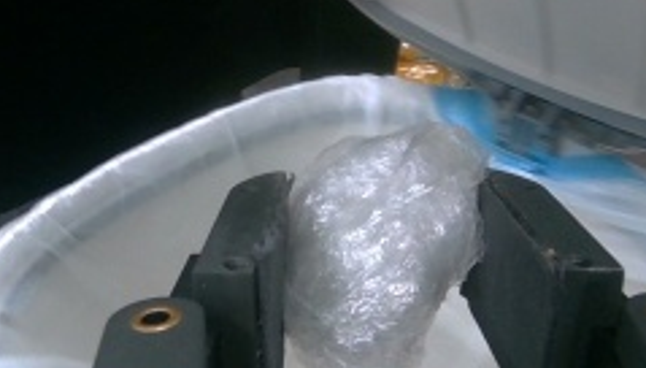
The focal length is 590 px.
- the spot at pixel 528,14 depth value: 18.5 cm
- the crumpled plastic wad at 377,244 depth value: 9.6 cm
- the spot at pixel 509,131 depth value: 22.4 cm
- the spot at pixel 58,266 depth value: 18.8 cm
